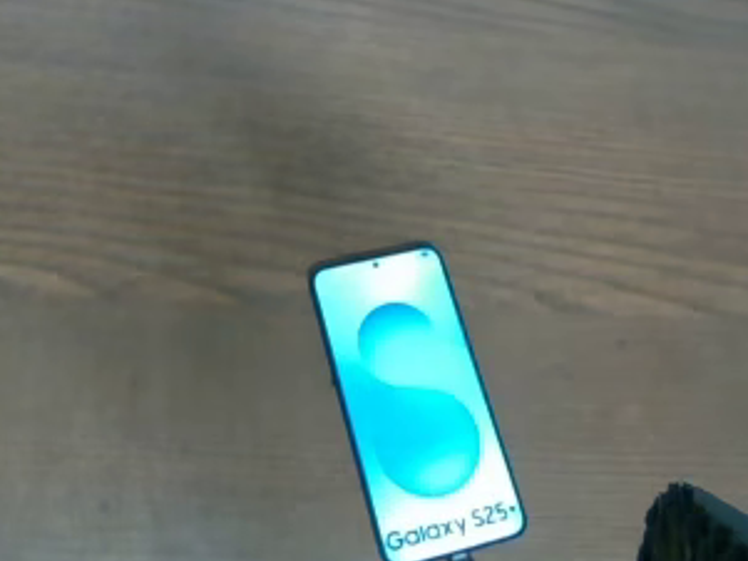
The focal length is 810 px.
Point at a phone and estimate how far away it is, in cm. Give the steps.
Position in the image: (403, 366)
Opposite edges: (372, 252), (458, 551)
Size in pixels = sqrt((458 - 372)^2 + (551 - 252)^2) = 311 px
Real size ≈ 16.0 cm
Depth = focal length * real size / size in pixels = 810 * 16.0 / 311 = 41.7 cm
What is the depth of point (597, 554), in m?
0.406
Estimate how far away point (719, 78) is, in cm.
53.1
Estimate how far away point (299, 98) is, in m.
0.492
